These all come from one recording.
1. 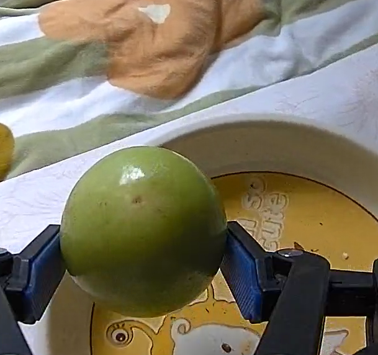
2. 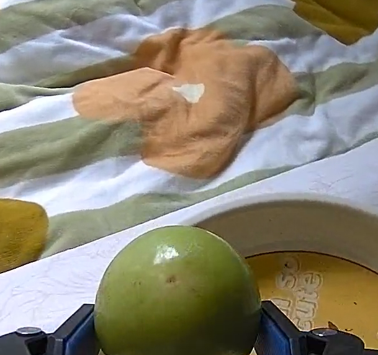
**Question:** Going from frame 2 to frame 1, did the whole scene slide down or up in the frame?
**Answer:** up

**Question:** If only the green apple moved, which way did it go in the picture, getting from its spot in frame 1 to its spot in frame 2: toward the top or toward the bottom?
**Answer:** toward the bottom

